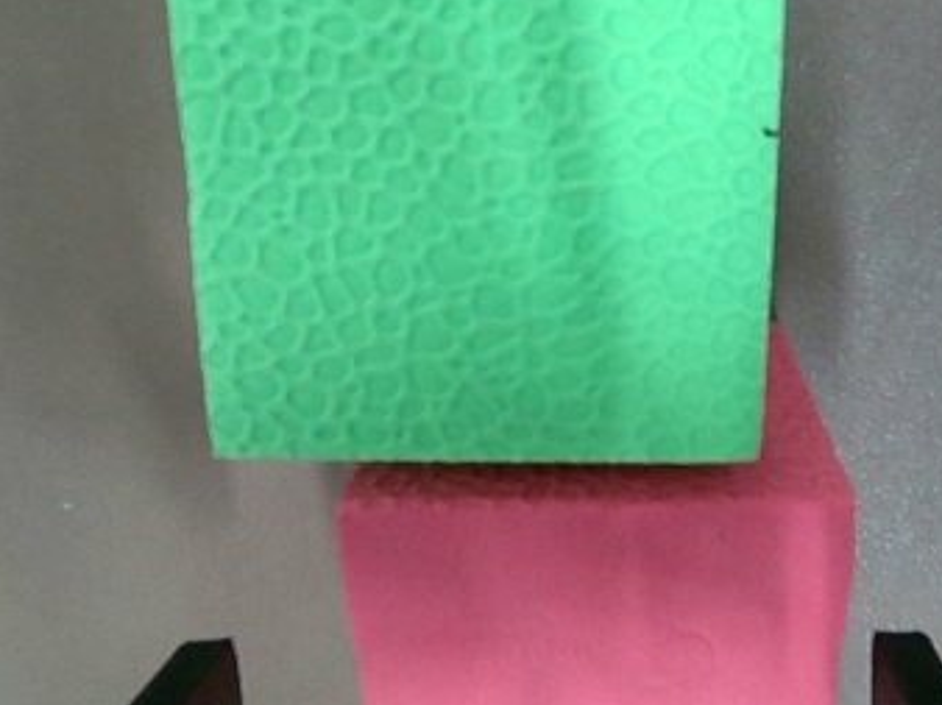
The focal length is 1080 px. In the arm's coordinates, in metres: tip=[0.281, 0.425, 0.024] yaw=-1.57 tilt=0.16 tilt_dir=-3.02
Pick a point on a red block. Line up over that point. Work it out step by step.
Red block: pixel (595, 692)
Spot straight below the gripper: (556, 655)
Error right in the image ≈ 0.006 m
Error up in the image ≈ 0.018 m, after correcting for the viewing angle (in raw pixels, the point is below the landing spot)
Image right, in the arm's axes = (cos(yaw), sin(yaw)) = (cos(-1.57), sin(-1.57)) = (0.001, -1.000)
Image up, in the arm's axes = (-sin(yaw), cos(yaw)) = (1.000, 0.001)
Move = error right × image right + error up × image up = 0.006 × (0.001, -1.000) + 0.018 × (1.000, 0.001) = (0.018, -0.006) m
Target = tip + move = (0.281, 0.425) + (0.018, -0.006) = (0.299, 0.419) m
Distance to move = √(0.018² + (-0.006)²) = 0.019 m
Lined up before the move (within 0.02 m)? 0.019 < 0.02, so yes
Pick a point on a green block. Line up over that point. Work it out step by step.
Green block: pixel (477, 160)
Spot straight below the gripper: (556, 655)
Error right in the image ≈ -0.005 m
Error up in the image ≈ 0.083 m
Image right, in the arm's axes = (cos(yaw), sin(yaw)) = (cos(-1.57), sin(-1.57)) = (0.001, -1.000)
Image up, in the arm's axes = (-sin(yaw), cos(yaw)) = (1.000, 0.001)
Move = error right × image right + error up × image up = -0.005 × (0.001, -1.000) + 0.083 × (1.000, 0.001) = (0.083, 0.005) m
Target = tip + move = (0.281, 0.425) + (0.083, 0.005) = (0.364, 0.430) m
Distance to move = √(0.083² + 0.005²) = 0.083 m
Lined up before the move (within 0.02 m)? 0.083 ≥ 0.02, so no
